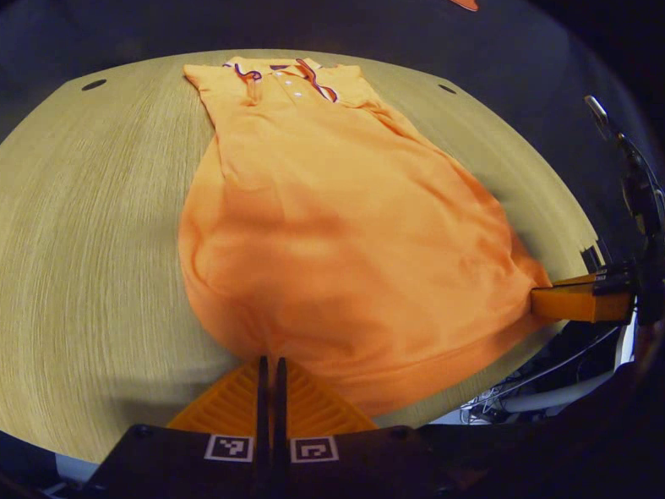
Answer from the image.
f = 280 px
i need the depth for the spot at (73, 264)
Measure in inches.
approximately 5.1 inches
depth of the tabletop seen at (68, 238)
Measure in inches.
approximately 5.4 inches
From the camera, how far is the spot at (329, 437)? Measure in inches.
approximately 2.7 inches
